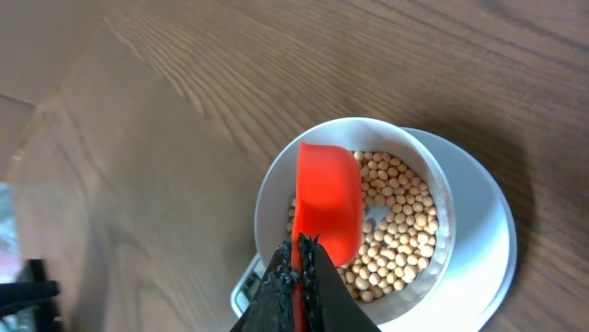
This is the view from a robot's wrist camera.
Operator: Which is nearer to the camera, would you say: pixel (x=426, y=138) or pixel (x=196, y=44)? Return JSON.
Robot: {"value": "pixel (x=426, y=138)"}
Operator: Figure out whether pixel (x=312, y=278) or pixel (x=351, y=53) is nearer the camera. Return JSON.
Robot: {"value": "pixel (x=312, y=278)"}
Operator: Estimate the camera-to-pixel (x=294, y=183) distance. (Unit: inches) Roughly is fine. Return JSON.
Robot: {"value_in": 8}
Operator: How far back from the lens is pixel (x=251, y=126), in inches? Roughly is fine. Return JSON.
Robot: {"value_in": 13}
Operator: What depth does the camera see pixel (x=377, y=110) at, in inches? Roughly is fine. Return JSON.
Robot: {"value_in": 11}
